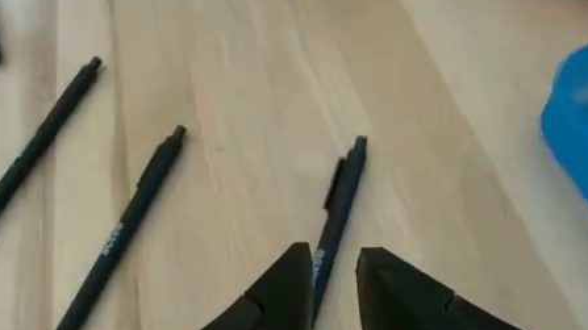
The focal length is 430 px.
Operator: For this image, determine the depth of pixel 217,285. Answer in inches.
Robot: In camera coordinates, pixel 217,285 has a depth of 8.0 in.
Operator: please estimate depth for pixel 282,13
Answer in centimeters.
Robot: The range from the camera to pixel 282,13 is 28.1 cm.
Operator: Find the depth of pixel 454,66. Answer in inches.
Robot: In this image, the depth of pixel 454,66 is roughly 9.4 in.
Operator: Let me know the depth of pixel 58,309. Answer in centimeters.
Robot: Relative to the camera, pixel 58,309 sits at a depth of 21.3 cm.
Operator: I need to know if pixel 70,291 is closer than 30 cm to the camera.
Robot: Yes
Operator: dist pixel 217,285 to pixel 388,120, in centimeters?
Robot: The estimated distance from pixel 388,120 to pixel 217,285 is 12.4 cm.
